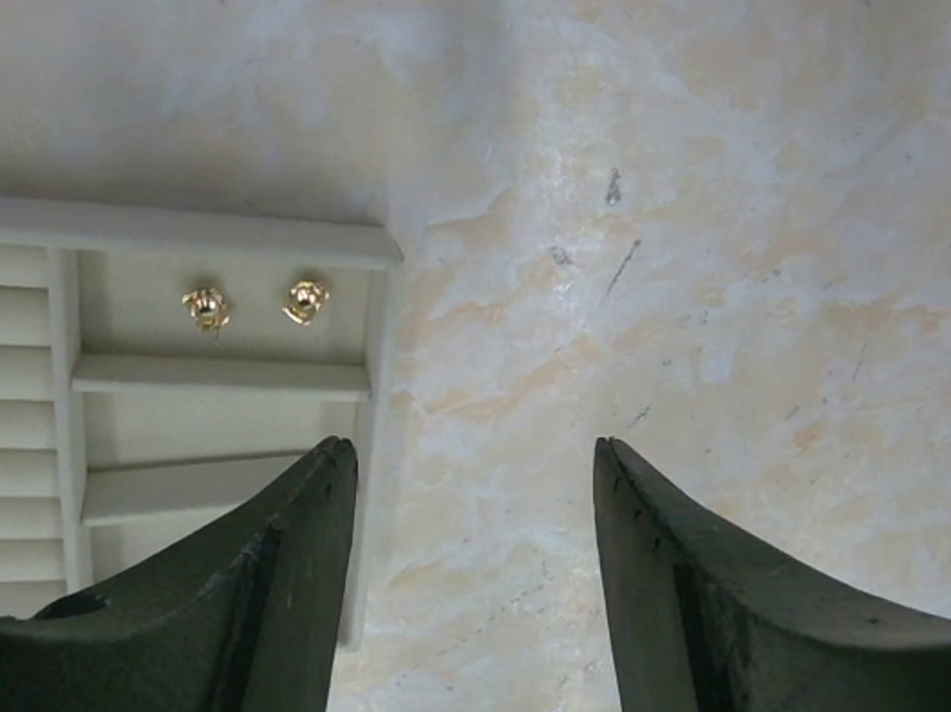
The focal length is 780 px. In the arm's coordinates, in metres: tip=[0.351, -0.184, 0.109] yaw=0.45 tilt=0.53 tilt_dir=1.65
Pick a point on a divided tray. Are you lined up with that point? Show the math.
Divided tray: at (217, 248)
Spot straight below the gripper: (406, 307)
Offset right in the image ≈ -0.049 m
Offset up in the image ≈ 0.027 m
Image right, in the arm's axes = (cos(yaw), sin(yaw)) = (cos(0.45), sin(0.45)) = (0.900, 0.435)
Image up, in the arm's axes = (-sin(yaw), cos(yaw)) = (-0.435, 0.900)
Move = offset right × image right + offset up × image up = -0.049 × (0.900, 0.435) + 0.027 × (-0.435, 0.900) = (-0.056, 0.003) m
Goal = tip + move = (0.351, -0.184) + (-0.056, 0.003) = (0.295, -0.181) m
Length of the move = √((-0.056)² + 0.003²) = 0.056 m
Lined up (within 0.02 m)? 0.056 ≥ 0.02, so no
